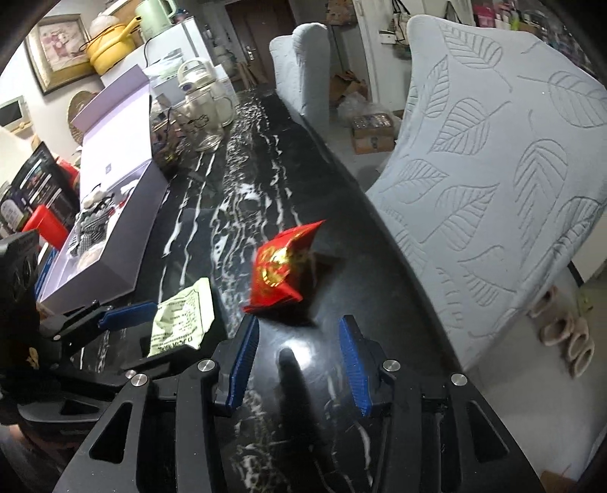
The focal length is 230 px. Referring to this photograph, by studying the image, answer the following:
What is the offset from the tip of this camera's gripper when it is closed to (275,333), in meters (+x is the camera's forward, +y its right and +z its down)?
(0.021, -0.017, 0.014)

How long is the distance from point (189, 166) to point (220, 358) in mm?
399

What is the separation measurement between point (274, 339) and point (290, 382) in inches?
1.24

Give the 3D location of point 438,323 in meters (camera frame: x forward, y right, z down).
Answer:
(0.129, 0.091, 0.042)

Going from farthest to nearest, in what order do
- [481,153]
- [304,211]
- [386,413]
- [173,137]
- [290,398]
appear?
[173,137] > [481,153] > [304,211] > [290,398] > [386,413]

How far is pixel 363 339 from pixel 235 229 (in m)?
0.170

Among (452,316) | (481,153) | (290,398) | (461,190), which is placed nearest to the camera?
(290,398)

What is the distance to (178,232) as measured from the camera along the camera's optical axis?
9.85 inches

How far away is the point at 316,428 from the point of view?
10.7 centimetres

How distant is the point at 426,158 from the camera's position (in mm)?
345

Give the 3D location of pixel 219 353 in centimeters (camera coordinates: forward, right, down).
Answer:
(8.6, -3.3, 3.9)

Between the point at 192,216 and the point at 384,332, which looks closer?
the point at 384,332

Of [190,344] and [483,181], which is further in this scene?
[483,181]

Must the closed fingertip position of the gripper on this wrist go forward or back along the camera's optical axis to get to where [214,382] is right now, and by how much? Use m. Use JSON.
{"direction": "back", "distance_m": 0.057}

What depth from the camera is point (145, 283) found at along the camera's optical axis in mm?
214

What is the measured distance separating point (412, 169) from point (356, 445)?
43.4cm

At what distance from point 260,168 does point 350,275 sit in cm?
19.8

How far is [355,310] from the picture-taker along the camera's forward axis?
0.146 m

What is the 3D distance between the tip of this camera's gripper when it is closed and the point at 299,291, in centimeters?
3.8

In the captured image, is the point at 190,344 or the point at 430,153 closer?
the point at 190,344

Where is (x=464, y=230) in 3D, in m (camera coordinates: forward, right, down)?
(0.290, 0.253, -0.044)

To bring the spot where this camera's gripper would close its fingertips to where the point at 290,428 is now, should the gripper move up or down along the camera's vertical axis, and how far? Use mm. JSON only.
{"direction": "down", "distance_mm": 62}

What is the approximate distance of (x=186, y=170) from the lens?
0.365m

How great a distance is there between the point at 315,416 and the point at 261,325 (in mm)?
71

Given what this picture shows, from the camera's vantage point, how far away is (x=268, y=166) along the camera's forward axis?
285 mm

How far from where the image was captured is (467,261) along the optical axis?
28.9cm

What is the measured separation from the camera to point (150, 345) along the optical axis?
0.167 metres
